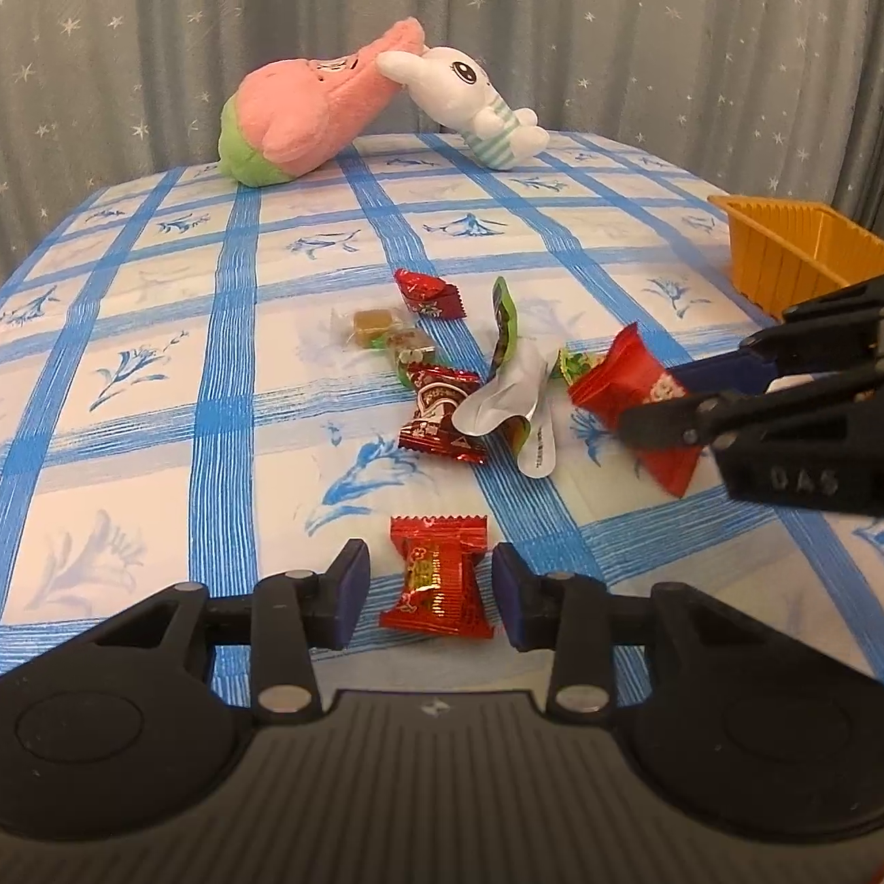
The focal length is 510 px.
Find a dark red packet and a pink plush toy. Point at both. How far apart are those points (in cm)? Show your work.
Dark red packet: at (434, 299), depth ≈ 26.6 cm
Pink plush toy: at (294, 111), depth ≈ 37.9 cm
Offset in the image plane ≈ 24.8 cm
Depth offset = 37.9 - 26.6 = 11.3 cm
Total distance = √(offset in the image plane² + depth offset²) = √(24.8² + 11.3²) = 27.3 cm
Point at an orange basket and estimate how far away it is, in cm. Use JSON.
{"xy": [793, 253], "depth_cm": 24.3}
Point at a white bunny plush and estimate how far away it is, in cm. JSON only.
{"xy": [445, 81], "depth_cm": 39.6}
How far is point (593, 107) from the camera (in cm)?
71.7
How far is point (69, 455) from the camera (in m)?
0.199
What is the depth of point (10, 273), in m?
0.585
